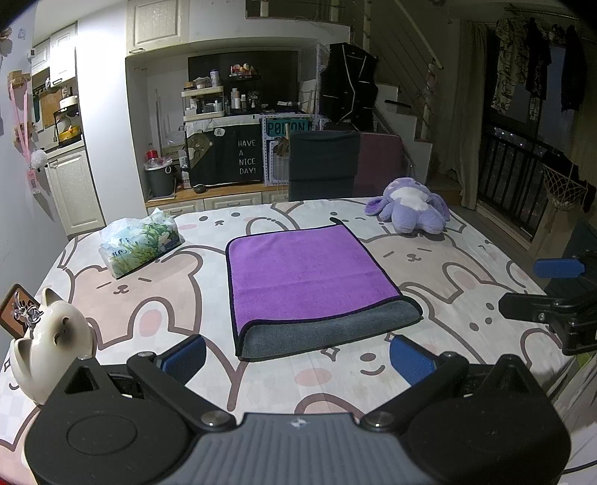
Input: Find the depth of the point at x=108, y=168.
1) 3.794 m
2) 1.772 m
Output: 2)
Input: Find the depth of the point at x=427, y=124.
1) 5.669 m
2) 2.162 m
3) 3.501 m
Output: 2)
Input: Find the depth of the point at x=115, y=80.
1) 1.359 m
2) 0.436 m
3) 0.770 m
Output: 1)
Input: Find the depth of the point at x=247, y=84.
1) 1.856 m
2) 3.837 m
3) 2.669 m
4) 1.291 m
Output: 1)
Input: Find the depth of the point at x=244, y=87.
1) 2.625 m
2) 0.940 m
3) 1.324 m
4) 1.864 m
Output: 4)
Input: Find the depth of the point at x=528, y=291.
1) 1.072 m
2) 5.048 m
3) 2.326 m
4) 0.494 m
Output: 4)
